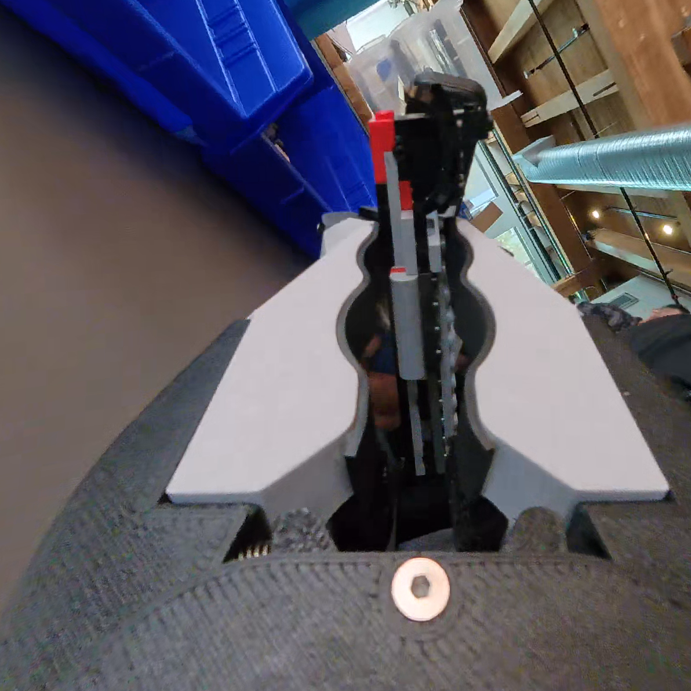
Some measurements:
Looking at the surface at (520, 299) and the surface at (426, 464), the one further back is the surface at (426, 464).
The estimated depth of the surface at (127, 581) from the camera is 6.5 cm.
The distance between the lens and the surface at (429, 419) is 15.3 cm.
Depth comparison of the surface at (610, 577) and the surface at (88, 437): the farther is the surface at (88, 437).
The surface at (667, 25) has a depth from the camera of 282.0 cm.
